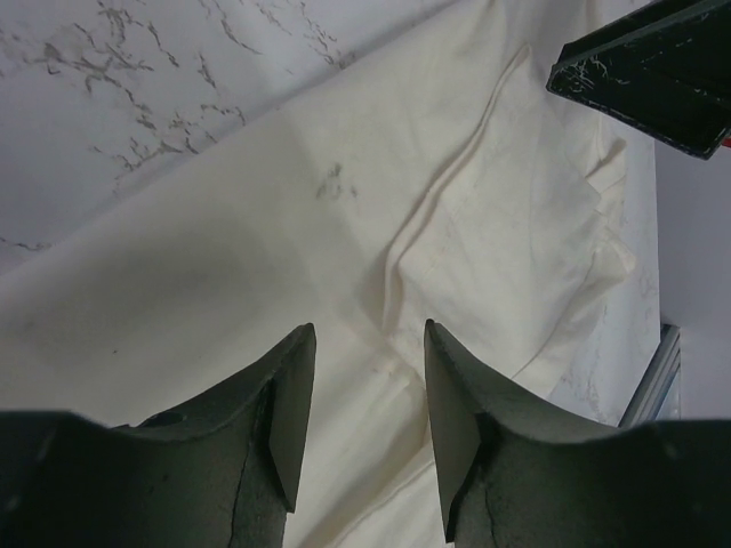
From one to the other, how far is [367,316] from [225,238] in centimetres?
7.5

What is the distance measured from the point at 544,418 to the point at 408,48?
0.170 metres

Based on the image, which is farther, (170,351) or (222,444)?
(170,351)

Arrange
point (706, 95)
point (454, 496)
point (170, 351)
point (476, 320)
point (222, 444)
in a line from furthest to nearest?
point (476, 320), point (706, 95), point (170, 351), point (454, 496), point (222, 444)

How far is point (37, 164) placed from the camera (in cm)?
11.3

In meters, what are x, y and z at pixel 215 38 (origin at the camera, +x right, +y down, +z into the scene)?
(-0.049, -0.074, 0.138)

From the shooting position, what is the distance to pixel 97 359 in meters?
0.129

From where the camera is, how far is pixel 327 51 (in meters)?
0.166

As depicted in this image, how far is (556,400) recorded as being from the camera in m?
0.366

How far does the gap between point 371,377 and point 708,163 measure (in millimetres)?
481

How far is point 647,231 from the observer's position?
0.459m

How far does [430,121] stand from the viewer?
0.686ft

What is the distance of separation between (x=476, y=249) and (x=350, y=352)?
0.323ft

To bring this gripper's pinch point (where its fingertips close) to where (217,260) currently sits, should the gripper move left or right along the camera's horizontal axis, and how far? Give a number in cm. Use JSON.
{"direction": "left", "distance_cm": 5.0}

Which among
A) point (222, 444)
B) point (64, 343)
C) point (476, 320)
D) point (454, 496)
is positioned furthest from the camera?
point (476, 320)

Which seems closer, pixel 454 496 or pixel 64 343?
pixel 454 496

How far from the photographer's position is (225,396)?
84mm

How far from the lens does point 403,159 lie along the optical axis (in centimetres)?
20.0

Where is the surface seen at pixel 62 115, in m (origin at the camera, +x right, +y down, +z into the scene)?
(-0.081, -0.042, 0.115)

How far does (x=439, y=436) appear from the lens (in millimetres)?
117

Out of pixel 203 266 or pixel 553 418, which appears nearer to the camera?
pixel 553 418

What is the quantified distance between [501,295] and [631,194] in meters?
0.226

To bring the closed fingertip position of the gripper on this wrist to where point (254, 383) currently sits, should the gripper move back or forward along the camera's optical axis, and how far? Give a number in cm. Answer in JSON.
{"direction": "back", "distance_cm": 5.7}

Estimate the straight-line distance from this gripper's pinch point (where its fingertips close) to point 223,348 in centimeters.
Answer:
5.1

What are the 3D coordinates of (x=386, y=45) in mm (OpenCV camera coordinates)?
(6, -95, 184)

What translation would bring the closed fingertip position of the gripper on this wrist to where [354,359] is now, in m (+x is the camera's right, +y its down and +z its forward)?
(-0.006, 0.018, 0.050)

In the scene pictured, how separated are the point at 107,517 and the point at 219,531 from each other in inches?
1.20
